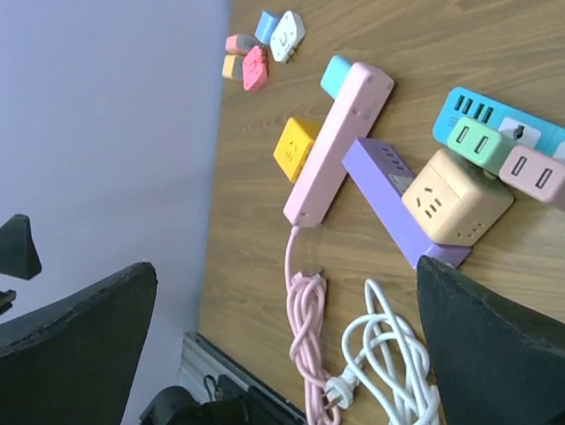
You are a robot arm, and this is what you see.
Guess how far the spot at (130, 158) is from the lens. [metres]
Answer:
~0.862 m
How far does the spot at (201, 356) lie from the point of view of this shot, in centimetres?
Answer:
~85.2 cm
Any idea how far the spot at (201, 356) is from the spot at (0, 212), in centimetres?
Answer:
~42.6 cm
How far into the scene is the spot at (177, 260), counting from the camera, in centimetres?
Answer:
~92.0 cm
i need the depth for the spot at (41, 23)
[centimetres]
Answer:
~77.4 cm
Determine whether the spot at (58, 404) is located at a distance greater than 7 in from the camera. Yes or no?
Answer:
no
